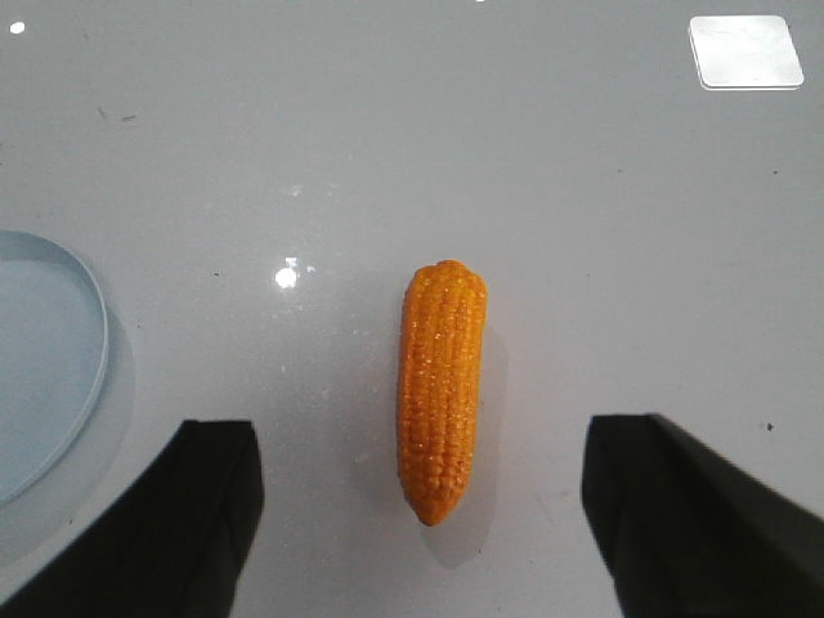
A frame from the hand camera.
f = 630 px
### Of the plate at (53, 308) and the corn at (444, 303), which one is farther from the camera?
The plate

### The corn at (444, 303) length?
Approx. 13.7 cm

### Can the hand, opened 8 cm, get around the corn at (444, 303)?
Yes

